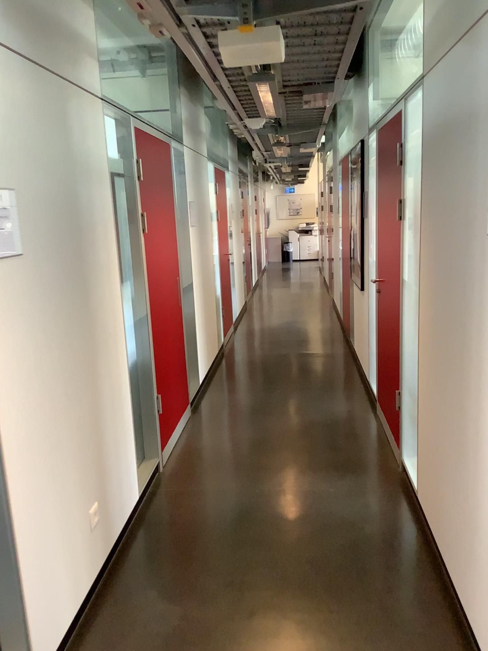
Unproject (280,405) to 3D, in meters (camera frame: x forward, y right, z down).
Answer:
(4.70, 0.30, 0.66)

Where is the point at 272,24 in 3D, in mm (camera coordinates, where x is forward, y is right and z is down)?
(2118, 108, -1133)

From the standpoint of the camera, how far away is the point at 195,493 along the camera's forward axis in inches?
130

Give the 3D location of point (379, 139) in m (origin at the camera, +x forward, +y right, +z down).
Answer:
(3.69, 0.89, -1.22)

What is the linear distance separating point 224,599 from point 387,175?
268cm

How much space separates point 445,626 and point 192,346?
9.96 ft

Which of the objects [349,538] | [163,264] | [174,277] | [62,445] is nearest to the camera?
[62,445]

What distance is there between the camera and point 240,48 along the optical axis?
7.60 feet

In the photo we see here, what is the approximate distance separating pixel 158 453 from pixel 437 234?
224 centimetres

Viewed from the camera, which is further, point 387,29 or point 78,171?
point 387,29

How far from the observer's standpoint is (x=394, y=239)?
3.72m

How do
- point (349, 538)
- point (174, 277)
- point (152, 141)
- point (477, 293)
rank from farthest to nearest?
point (174, 277), point (152, 141), point (349, 538), point (477, 293)

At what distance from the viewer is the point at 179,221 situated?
14.4ft

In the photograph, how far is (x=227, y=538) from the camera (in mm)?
2828

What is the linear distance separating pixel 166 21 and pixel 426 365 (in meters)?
1.80

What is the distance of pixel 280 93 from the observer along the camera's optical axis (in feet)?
11.8

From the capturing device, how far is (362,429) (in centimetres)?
411

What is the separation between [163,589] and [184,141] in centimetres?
344

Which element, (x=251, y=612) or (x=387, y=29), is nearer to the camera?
(x=251, y=612)

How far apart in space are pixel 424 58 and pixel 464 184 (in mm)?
803

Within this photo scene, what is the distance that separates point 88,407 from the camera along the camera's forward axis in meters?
2.45

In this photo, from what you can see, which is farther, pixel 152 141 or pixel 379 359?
pixel 379 359

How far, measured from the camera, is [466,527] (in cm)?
201
